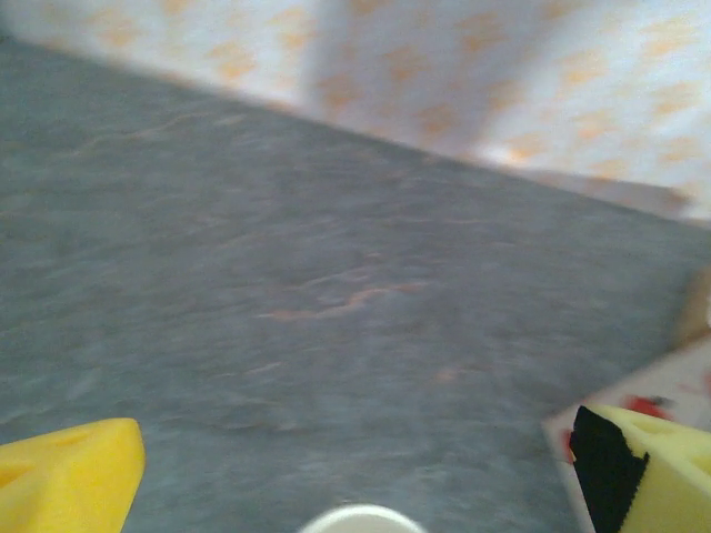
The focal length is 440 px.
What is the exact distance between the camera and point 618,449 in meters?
0.08

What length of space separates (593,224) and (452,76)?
0.981 feet

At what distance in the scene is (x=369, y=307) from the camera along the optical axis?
43.8 centimetres

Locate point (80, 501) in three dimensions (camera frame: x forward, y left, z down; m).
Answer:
(0.075, 0.047, 0.041)

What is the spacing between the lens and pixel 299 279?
17.13 inches

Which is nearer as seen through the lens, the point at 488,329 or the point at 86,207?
the point at 86,207

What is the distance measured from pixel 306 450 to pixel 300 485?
26 millimetres

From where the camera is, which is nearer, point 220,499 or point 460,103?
point 220,499

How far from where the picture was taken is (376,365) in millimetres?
402

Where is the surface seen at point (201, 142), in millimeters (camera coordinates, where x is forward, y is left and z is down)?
(509, 174, -146)

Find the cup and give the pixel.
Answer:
(361, 519)

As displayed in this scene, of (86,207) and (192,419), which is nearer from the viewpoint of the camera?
(192,419)

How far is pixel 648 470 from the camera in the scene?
0.07 m

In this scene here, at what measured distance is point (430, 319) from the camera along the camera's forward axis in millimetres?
450

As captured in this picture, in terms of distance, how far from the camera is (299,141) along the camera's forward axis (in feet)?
1.84

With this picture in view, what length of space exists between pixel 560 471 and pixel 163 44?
651 millimetres

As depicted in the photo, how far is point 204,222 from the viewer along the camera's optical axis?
44.3 cm

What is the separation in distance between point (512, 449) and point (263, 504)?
223 mm
